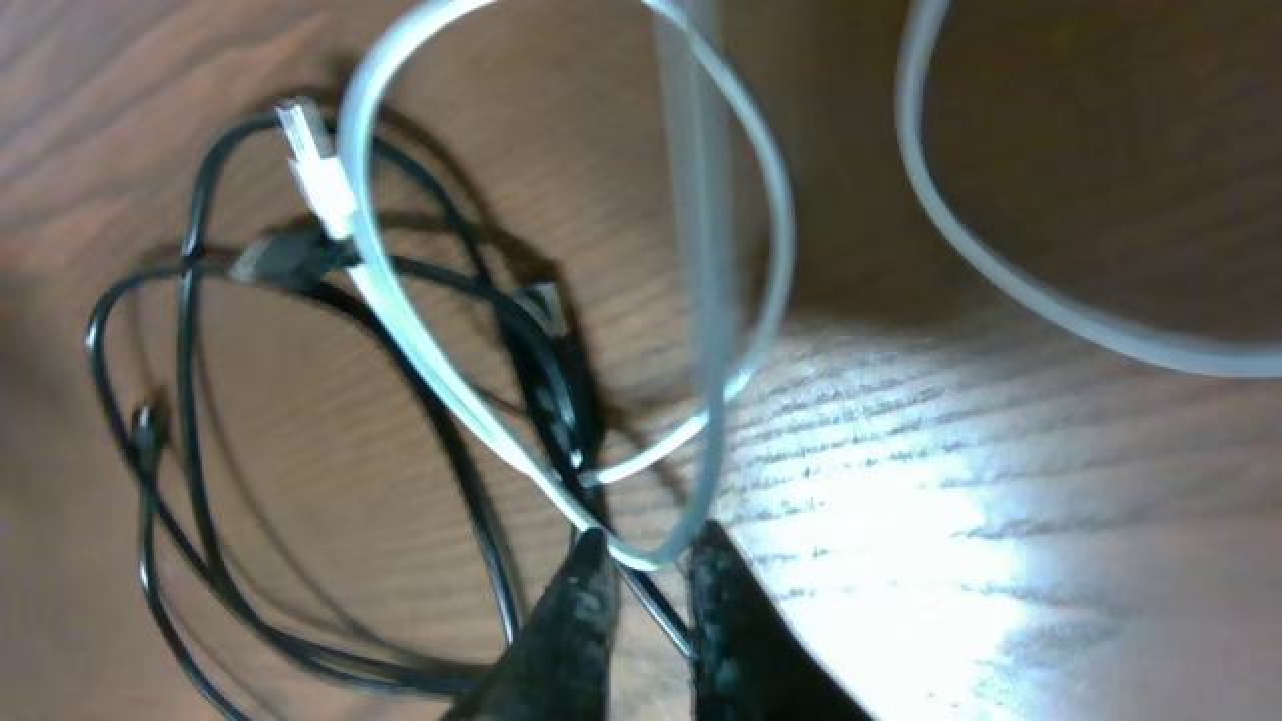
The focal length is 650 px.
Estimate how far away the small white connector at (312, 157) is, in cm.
15.2
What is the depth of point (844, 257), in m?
0.122
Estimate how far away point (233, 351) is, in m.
0.202
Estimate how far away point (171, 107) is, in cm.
18.2
